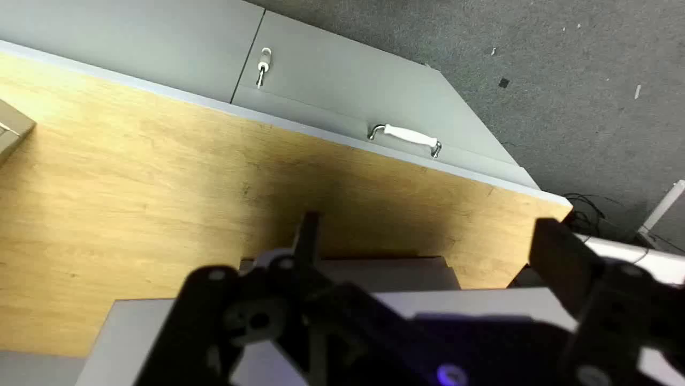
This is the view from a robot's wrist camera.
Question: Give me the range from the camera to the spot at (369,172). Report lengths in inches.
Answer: Estimated at 23.1 in.

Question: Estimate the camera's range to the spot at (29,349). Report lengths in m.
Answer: It's about 0.706 m away.

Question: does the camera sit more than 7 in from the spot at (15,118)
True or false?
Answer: True

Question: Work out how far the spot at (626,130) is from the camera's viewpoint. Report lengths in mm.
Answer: I'd estimate 1694 mm.

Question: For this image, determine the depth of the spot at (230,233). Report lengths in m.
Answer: About 0.622 m.

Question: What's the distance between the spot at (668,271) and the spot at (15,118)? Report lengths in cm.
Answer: I get 158.9 cm.

